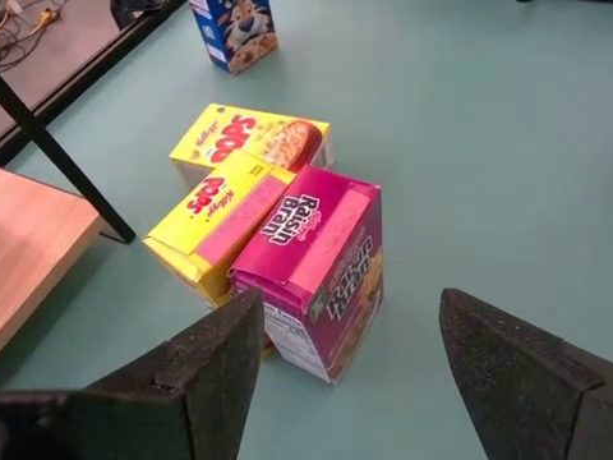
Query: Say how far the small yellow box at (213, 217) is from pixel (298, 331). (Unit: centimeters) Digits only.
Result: 6.7
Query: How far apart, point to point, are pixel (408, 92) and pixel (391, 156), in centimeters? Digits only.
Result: 8.8
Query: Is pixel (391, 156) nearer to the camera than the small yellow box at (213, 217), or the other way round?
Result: small yellow box at (213, 217)
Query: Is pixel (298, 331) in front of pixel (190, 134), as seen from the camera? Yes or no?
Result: Yes
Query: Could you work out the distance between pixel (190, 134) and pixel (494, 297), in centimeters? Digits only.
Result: 27.6
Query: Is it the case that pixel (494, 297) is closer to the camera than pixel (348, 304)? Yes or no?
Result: No
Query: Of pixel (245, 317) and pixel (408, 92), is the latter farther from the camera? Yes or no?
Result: Yes
